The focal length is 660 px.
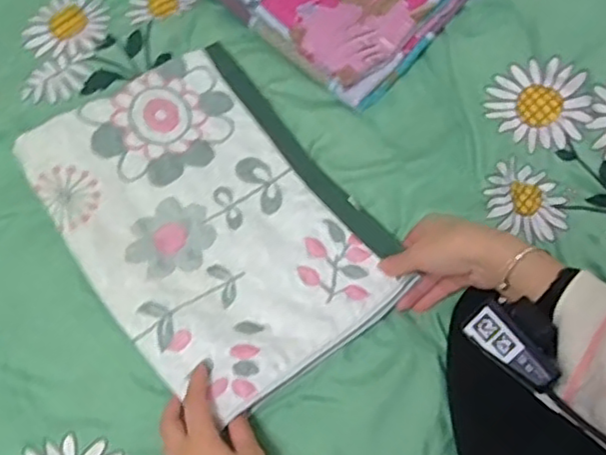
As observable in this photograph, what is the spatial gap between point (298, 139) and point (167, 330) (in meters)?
0.240

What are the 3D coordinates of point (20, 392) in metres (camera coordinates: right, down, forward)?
(-0.253, 0.148, 0.591)

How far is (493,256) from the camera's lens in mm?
504

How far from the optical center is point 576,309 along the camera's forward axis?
0.451 metres

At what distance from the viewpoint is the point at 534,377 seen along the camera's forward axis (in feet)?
1.441

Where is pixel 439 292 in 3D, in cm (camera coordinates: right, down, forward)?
(12.5, 5.9, 59.8)

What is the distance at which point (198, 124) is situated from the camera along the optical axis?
69.6 centimetres

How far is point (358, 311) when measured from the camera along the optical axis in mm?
588

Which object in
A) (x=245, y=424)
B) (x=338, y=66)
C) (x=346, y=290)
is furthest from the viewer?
(x=338, y=66)

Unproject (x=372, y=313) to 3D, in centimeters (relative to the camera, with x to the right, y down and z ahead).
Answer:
(6.3, 7.7, 58.6)

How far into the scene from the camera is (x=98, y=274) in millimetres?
617

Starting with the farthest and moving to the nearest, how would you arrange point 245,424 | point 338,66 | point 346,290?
point 338,66 > point 346,290 > point 245,424

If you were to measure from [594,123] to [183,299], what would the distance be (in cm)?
43.9

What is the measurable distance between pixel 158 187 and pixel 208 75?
0.461 feet

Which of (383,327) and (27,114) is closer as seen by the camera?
(383,327)

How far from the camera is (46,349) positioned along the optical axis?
0.610 metres

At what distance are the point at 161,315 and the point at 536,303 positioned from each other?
32.7cm

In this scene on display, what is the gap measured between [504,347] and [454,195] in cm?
23.2

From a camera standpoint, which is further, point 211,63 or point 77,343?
point 211,63

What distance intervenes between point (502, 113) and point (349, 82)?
16.5 cm

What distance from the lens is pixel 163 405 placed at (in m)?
0.584

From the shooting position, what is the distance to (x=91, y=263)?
2.040 ft
